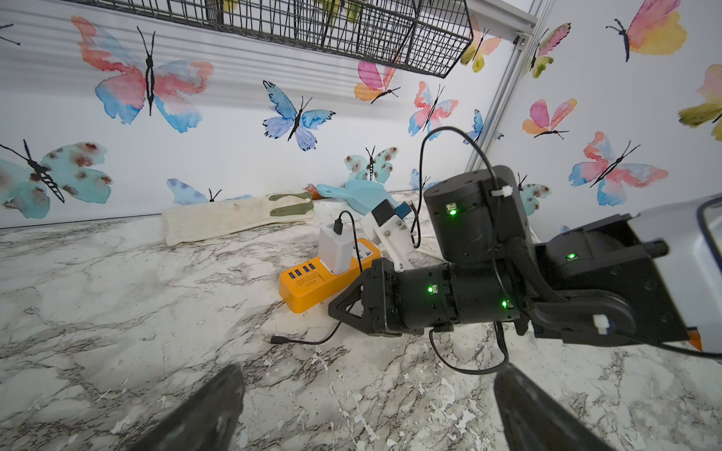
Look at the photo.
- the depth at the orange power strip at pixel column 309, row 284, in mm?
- Approx. 338 millimeters
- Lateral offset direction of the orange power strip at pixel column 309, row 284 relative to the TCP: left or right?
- Left
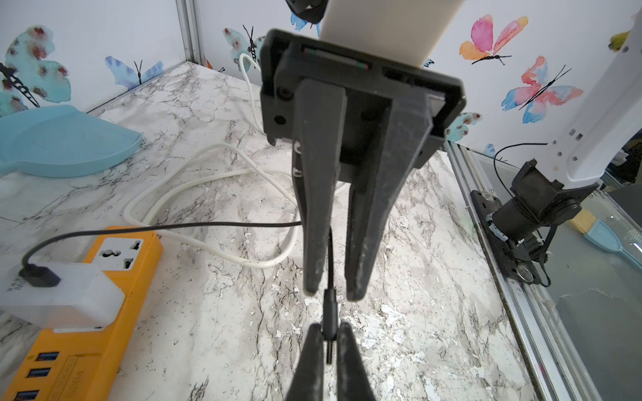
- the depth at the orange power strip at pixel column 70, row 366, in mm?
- Approx. 170 millimeters
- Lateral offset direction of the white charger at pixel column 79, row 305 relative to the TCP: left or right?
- Left
